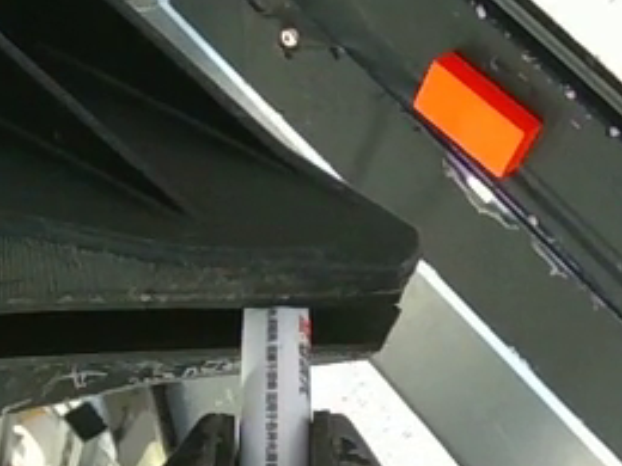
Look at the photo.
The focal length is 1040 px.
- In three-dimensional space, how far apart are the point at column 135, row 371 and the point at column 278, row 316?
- 1.2 inches.
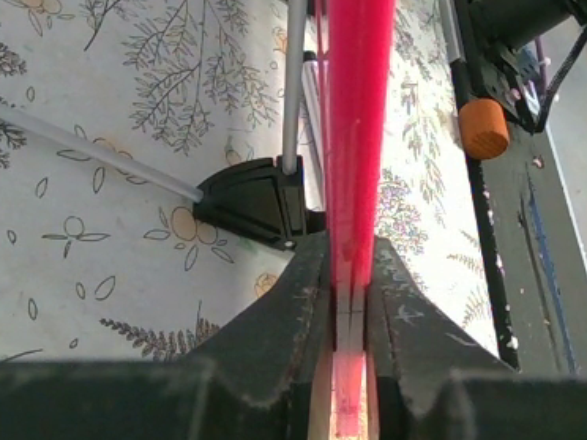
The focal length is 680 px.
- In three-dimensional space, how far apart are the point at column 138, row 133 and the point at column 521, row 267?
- 10.6 inches.
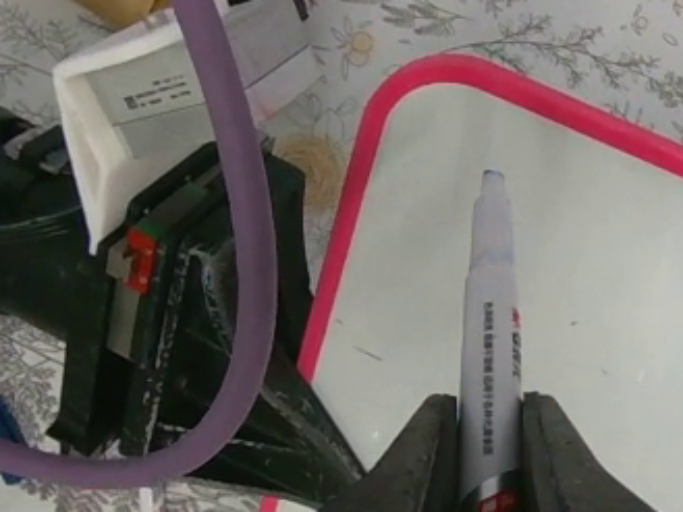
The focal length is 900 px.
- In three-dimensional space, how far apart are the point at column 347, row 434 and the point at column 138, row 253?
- 3.6 inches.
